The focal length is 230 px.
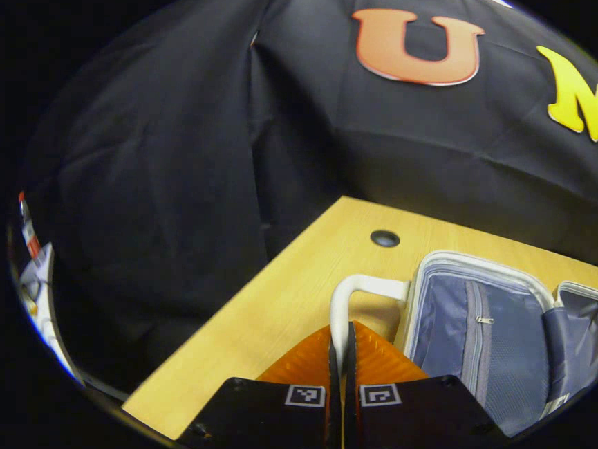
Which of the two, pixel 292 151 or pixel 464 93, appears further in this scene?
pixel 292 151

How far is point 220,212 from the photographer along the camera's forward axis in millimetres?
480

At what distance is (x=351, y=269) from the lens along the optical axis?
10.78 inches

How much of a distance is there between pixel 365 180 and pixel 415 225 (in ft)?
0.51

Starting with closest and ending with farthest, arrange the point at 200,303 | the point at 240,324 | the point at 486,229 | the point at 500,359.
the point at 500,359, the point at 240,324, the point at 486,229, the point at 200,303

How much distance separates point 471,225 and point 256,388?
1.658 feet

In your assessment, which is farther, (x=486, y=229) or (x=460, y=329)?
(x=486, y=229)

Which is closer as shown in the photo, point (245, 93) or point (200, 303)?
point (245, 93)

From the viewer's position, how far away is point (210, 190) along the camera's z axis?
451 mm

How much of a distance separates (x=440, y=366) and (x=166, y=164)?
0.53 metres

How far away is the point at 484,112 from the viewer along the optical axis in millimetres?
255

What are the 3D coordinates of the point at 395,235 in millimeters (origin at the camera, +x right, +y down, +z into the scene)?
(165, 21, 348)

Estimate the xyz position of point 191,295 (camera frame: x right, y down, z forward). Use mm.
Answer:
(-296, 203, 510)

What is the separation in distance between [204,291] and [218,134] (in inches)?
17.00

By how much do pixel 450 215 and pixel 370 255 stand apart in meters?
0.25

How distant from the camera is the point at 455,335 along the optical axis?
12.3cm

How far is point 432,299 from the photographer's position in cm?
15.4

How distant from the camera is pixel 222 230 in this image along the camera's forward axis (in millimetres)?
499

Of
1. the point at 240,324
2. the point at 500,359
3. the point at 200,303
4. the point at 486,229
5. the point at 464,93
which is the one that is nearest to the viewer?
the point at 500,359

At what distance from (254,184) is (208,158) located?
13.2 centimetres

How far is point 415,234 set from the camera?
0.35 m

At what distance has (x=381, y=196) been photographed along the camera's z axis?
45.4 centimetres

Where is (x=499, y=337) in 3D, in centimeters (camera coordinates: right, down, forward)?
(17.0, 11.7, 10.6)
